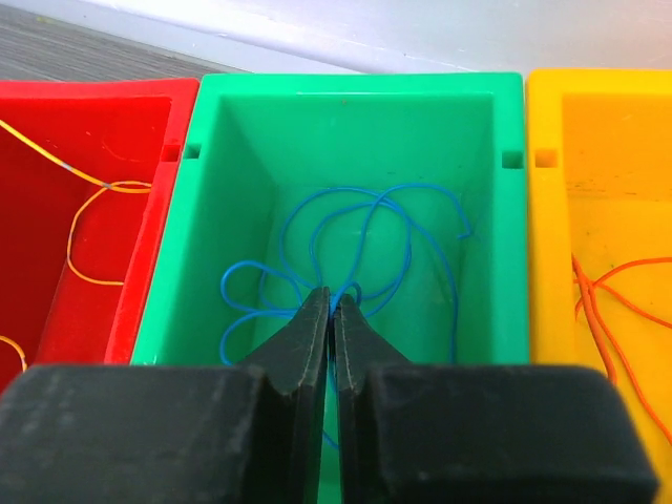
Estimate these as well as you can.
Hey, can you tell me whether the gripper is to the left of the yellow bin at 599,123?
yep
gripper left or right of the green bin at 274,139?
right
